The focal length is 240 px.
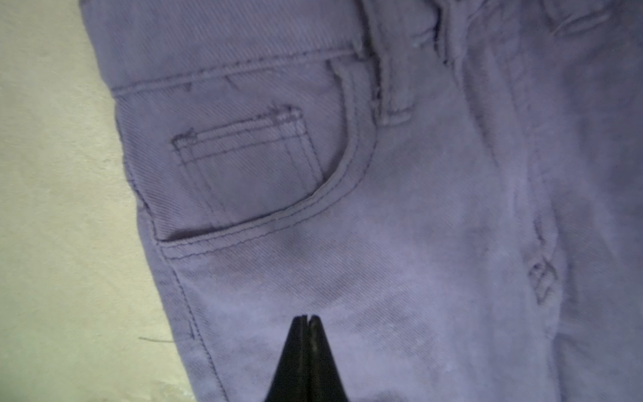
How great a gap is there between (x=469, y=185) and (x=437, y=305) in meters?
0.061

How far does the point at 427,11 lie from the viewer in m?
0.104

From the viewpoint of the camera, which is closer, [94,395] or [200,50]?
[200,50]

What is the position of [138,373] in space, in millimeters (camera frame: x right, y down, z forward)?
(-106, 93, 132)

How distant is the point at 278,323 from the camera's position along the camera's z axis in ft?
0.417

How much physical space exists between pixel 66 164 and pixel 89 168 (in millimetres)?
11

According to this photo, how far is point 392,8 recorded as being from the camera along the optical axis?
0.334 ft

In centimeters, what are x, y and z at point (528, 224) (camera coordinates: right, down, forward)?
(10.8, 1.2, 13.1)

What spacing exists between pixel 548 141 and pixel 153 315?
0.222 meters

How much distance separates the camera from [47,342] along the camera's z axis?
122 millimetres

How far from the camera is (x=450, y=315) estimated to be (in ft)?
0.436

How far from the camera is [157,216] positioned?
11.0 cm

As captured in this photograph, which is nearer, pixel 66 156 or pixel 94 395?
pixel 66 156

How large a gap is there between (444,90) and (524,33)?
43mm

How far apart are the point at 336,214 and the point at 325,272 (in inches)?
1.12

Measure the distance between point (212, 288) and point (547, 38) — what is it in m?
0.195

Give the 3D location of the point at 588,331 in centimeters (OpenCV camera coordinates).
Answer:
(14.5, 6.6, 13.9)

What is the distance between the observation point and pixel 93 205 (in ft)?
0.361

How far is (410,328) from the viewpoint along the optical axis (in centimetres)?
13.0

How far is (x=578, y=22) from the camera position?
11.1 centimetres
